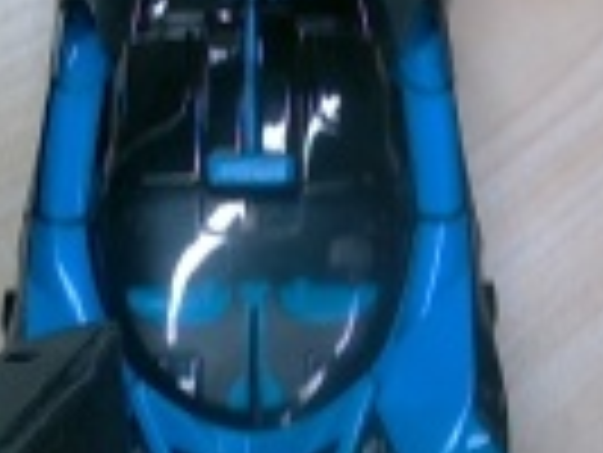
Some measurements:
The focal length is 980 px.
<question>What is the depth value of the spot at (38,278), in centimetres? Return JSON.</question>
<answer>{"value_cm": 13.9}</answer>
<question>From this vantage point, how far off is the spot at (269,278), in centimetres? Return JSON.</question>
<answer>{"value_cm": 13.5}</answer>
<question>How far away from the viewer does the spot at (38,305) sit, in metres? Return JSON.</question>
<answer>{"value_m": 0.137}</answer>
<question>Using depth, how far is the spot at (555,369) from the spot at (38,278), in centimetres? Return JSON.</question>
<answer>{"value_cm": 8.0}</answer>
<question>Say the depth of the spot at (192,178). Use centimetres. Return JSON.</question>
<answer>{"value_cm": 14.1}</answer>
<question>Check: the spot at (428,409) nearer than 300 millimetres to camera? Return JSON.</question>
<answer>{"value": true}</answer>
